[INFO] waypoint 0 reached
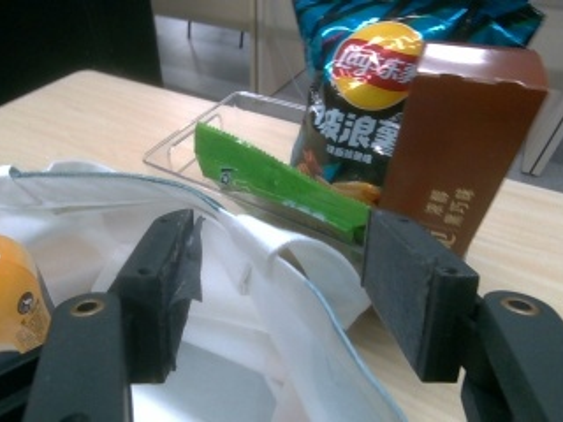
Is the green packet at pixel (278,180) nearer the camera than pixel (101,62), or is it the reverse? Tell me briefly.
The closer one is the green packet at pixel (278,180).
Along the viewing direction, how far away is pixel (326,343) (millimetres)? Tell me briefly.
Depth: 147 mm.
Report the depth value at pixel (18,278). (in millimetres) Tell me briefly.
Close to 167 mm.
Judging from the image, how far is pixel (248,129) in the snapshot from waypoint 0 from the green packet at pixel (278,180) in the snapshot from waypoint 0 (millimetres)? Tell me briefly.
roughly 300 mm
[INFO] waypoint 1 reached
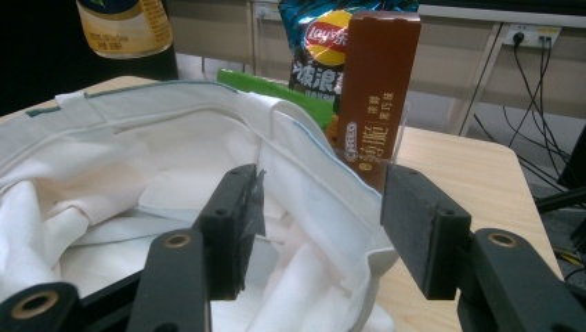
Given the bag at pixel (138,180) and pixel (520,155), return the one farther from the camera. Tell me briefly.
The farther one is pixel (520,155).
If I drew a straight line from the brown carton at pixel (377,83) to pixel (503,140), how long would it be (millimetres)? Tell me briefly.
My estimate is 1945 mm.
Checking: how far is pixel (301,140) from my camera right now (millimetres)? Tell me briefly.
Pixel (301,140) sits about 180 mm away.
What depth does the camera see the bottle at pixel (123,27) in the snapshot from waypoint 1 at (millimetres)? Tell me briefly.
Estimated at 215 mm.
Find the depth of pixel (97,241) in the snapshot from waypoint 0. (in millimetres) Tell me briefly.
The depth is 300 mm.
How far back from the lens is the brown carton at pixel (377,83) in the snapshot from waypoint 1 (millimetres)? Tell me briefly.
I'd estimate 247 mm.
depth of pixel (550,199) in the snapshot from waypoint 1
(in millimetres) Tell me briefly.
I'd say 1072 mm.
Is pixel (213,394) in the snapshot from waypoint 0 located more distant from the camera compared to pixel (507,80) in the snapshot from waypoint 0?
Yes
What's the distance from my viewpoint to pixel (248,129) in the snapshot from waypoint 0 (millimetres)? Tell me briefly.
Close to 506 mm.
